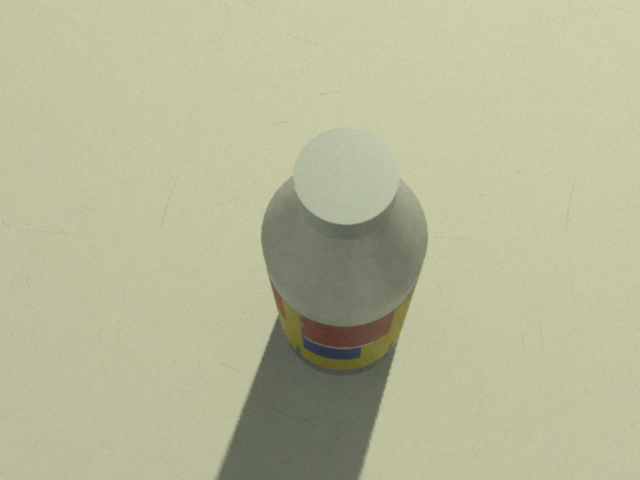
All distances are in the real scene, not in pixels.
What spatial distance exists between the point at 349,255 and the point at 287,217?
2.4cm

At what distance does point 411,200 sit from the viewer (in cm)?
27.0

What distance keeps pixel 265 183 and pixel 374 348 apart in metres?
0.115

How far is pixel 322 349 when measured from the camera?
325mm

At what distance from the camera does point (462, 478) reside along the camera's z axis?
1.173 ft

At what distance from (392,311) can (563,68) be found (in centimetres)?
20.7

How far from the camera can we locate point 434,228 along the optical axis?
0.396 metres

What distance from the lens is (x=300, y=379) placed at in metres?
0.373

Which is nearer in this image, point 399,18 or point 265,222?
point 265,222

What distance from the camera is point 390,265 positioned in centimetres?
25.8

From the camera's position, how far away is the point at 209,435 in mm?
366

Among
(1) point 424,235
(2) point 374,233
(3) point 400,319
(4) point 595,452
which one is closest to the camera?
(2) point 374,233

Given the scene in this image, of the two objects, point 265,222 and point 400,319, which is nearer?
point 265,222

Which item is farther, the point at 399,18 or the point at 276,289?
the point at 399,18

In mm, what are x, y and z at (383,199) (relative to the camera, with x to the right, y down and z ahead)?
(18, -11, 228)

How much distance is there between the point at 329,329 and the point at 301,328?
0.020m

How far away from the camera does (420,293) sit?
386 mm

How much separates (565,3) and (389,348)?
0.709 ft

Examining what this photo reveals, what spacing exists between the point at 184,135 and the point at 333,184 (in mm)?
202

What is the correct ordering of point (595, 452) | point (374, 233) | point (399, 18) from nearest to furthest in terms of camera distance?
point (374, 233), point (595, 452), point (399, 18)

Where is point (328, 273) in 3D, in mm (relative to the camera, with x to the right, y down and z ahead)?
(3, 10, 255)

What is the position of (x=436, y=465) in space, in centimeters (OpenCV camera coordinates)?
(5.1, 9.9, 36.0)

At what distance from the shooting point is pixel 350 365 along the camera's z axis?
1.150 feet
